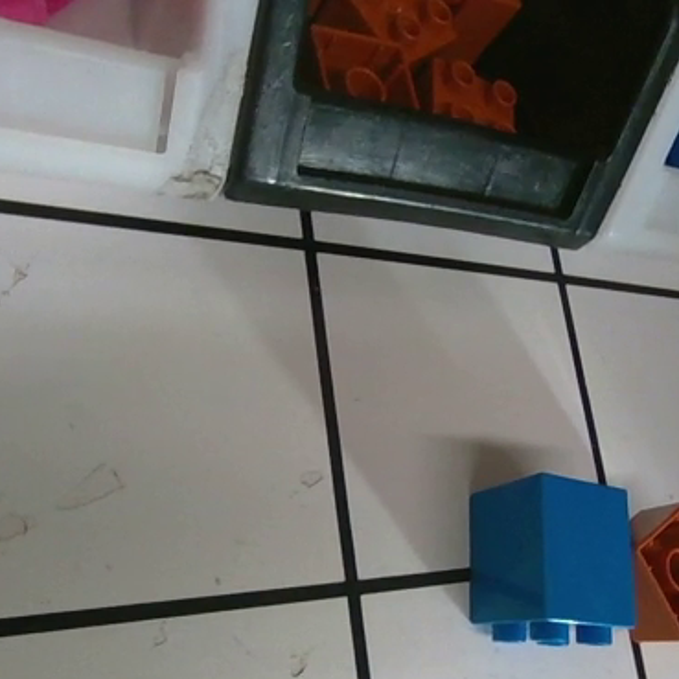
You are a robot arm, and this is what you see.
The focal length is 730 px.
[request] Can you tell me if the blue brick at (551, 534) is too wide for a gripper that opens to 20 mm?
[reply] Yes.
[request] For a robot that picked up the white bin at (129, 105), which way would it carry it to reach the black container at (591, 63), left or right in the frame?
[reply] Right.
[request] Pick the blue brick at (551, 534) as your reference: is the white bin at (129, 105) to the left or to the right in the frame?
[reply] Left.
